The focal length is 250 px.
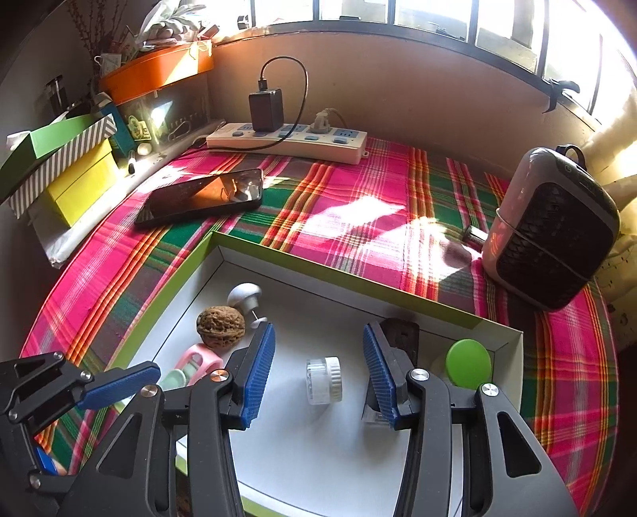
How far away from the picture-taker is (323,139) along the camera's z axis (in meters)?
0.308

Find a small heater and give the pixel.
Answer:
(552,231)

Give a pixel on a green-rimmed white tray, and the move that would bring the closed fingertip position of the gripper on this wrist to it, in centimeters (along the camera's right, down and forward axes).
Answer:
[348, 278], offset (1.9, -2.9, 2.2)

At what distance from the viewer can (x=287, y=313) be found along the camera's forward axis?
171 millimetres

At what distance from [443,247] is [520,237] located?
8.2 centimetres

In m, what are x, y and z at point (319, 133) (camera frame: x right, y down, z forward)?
(0.004, -0.195, 0.322)

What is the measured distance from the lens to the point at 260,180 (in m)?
0.263

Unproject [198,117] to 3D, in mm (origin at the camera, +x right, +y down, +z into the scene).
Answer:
(-266, -338, 434)

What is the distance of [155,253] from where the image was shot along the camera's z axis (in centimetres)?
21.1

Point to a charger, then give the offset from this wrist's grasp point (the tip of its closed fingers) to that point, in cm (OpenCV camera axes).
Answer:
[266, 111], offset (-7.4, -26.4, 17.3)

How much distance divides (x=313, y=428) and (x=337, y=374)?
0.147 ft

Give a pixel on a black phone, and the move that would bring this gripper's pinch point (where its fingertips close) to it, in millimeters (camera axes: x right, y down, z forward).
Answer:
(201, 197), offset (-130, -115, 118)

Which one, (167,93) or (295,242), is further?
(167,93)

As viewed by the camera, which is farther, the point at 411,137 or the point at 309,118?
the point at 309,118

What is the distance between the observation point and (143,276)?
0.194m

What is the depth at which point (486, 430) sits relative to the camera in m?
0.046

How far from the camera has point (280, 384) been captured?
0.459 feet

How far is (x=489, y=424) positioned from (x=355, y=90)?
479 mm

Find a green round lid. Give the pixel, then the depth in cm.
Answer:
(468, 364), 11.4 cm

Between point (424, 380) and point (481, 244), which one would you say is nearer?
point (424, 380)

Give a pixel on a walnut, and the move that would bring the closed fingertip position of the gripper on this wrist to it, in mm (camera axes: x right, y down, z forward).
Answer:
[220,327], offset (-59, 0, 9)

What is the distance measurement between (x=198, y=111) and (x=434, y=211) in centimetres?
52.1

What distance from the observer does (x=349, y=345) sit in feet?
0.511
